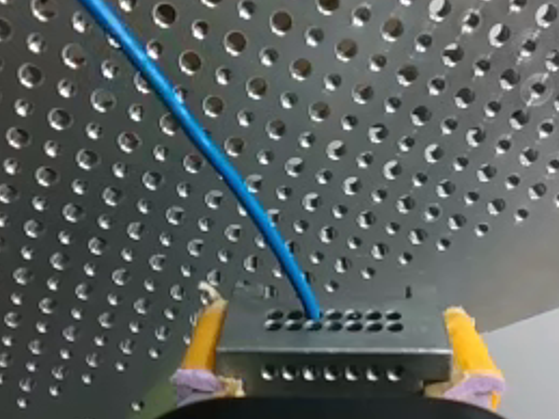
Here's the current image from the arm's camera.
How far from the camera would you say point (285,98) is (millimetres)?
281
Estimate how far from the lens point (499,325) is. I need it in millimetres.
348
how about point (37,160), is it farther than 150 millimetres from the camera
Yes.
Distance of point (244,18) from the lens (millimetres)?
260
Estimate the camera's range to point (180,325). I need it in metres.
0.338
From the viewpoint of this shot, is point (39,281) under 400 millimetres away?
Yes.
